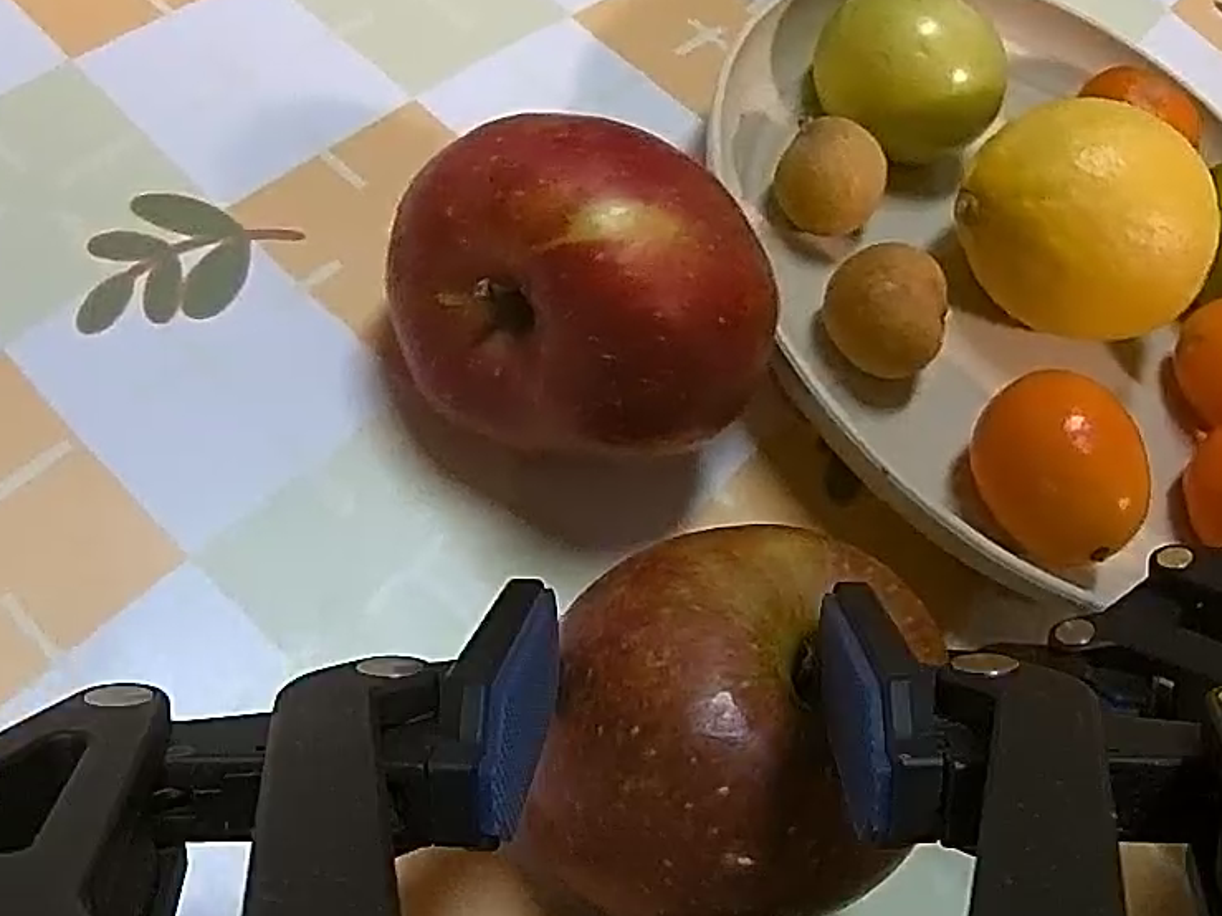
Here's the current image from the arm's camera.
Based on the image, is the dark red apple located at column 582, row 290 more than 10 centimetres across? Yes or no?
No.
Answer farther or closer: relative to the camera, which way must the dark red apple move to reach the beige plate located at column 766, row 111?
Farther.
Which vertical direction in the image is the beige plate located at column 766, row 111 from the dark red apple? Answer up or down.
Up.
Compared with the lemon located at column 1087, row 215, which side is the beige plate located at column 766, row 111 on in the image, left or right?
Left.
